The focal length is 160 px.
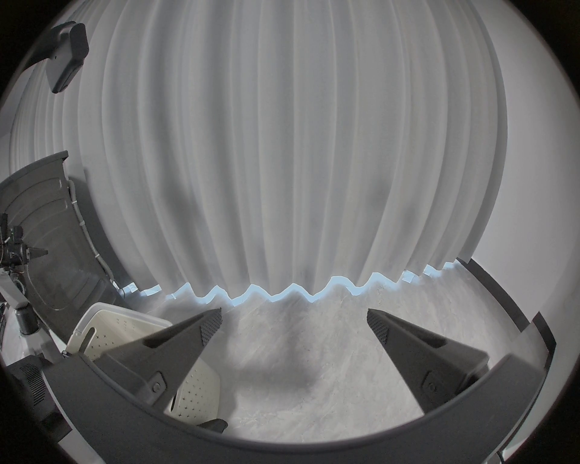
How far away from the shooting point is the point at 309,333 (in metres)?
0.583

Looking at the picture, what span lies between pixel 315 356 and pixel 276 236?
1.588ft

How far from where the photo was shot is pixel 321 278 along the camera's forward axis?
69.7 cm

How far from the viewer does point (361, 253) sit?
66.9 cm

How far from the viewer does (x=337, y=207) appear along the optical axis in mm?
529

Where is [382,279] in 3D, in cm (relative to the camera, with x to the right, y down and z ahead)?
(53.8, 28.1, 81.8)

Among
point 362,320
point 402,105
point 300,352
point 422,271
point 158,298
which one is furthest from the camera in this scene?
point 422,271

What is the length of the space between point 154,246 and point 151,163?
408mm

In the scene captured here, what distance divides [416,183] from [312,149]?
0.459 meters

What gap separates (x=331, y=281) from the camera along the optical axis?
82.4 cm

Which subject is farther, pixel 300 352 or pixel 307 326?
pixel 307 326

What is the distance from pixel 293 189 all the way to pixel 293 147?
138mm

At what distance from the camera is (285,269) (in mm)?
676

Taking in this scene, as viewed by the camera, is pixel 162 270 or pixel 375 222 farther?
pixel 162 270

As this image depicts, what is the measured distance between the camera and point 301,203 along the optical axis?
0.555m

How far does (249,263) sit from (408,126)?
823 mm

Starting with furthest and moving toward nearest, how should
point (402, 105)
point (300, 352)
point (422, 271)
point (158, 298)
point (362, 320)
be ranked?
1. point (422, 271)
2. point (158, 298)
3. point (362, 320)
4. point (300, 352)
5. point (402, 105)

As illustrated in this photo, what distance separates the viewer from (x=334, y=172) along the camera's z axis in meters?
0.461

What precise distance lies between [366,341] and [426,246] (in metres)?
0.594

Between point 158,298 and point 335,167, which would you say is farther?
point 158,298

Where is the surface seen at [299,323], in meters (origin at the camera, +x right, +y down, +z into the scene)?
(0.041, 0.399, 0.625)

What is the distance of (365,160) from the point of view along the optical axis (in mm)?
474

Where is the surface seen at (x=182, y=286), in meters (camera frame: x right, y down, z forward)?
(-0.613, 0.308, 0.758)
